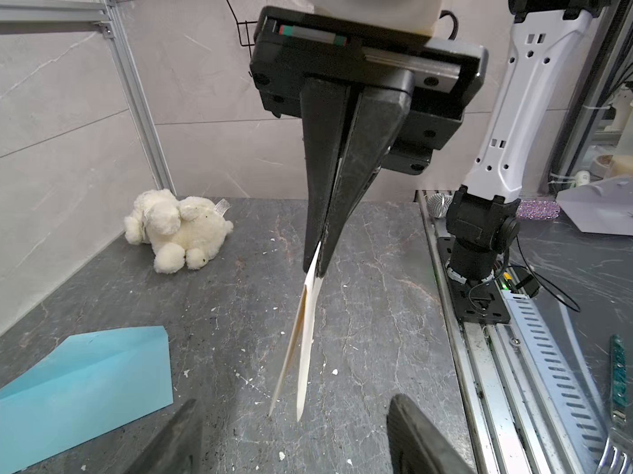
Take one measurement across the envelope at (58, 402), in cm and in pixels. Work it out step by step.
True span ≈ 12.4 cm
Opposite edges: (39, 360), (77, 445)
Span in the image = √((77 - 39)² + (445 - 360)²) = 93 px
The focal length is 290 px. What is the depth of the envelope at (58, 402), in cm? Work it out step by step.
Distance from the camera = focal length · true span / span in the image = 290 · 12.4 / 93 = 38.7 cm
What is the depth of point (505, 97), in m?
0.36
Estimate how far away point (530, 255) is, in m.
0.53
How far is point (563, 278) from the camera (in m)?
0.48
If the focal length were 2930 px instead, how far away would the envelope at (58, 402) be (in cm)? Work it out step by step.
Distance from the camera = focal length · true span / span in the image = 2930 · 12.4 / 93 = 390.7 cm
